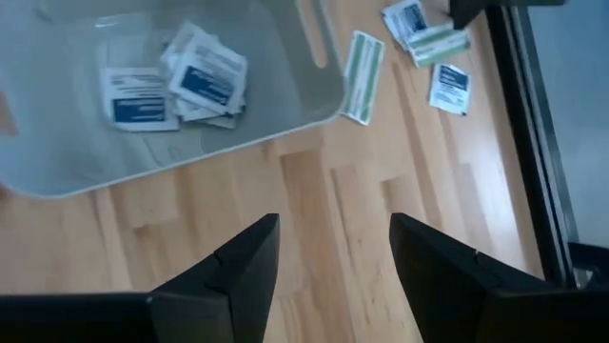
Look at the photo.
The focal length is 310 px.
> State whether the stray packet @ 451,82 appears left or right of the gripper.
right
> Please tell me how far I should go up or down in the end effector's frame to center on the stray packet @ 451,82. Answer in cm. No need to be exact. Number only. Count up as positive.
3
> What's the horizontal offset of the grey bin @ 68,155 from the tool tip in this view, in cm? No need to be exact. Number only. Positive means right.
-19
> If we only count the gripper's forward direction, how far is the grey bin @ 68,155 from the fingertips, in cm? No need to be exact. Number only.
11
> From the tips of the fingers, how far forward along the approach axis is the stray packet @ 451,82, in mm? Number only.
248
